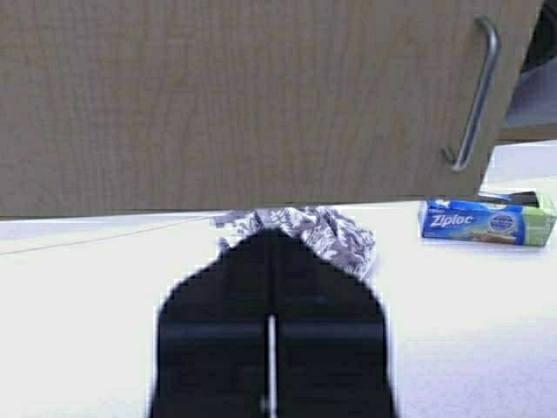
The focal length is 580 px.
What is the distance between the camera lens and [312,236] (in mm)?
797

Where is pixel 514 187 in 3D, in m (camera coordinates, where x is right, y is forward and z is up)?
(0.386, 0.950, 0.069)

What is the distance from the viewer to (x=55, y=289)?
2.519ft

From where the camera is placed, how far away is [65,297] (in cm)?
75.9

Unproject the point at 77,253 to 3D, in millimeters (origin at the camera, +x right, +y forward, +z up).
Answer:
(-286, 817, -34)

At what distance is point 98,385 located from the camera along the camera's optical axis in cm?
66.2

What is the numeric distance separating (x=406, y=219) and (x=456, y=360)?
257 millimetres

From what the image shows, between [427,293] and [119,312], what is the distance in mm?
405

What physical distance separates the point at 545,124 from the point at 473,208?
348 millimetres

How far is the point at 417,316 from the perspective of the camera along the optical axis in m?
0.745

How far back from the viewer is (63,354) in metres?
0.693

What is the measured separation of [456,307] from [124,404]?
43.0cm

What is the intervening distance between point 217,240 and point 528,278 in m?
0.438

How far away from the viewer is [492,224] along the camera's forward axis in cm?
82.7

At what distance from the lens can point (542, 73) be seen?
442 mm

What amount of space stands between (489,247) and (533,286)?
0.084m

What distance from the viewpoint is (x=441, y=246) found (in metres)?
0.843

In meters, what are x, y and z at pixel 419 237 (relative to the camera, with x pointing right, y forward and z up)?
(0.207, 0.857, -0.012)
